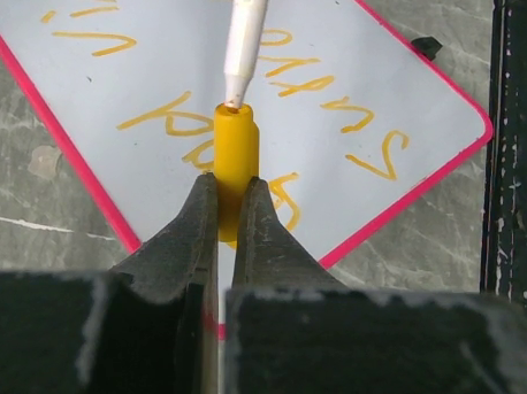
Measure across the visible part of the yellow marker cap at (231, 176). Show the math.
Real size ≈ 1.1 cm
Endpoints: (215, 176), (256, 176)
Apparent size = 256 - 215 = 41 px
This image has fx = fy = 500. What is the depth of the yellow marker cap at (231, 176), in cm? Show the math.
Distance = focal length * real size / apparent size = 500 * 1.1 / 41 = 13.4 cm
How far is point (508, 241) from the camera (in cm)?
36.2
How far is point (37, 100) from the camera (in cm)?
26.3
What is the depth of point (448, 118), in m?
0.356
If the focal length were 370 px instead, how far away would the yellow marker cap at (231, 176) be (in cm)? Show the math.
Distance = focal length * real size / apparent size = 370 * 1.1 / 41 = 9.9 cm
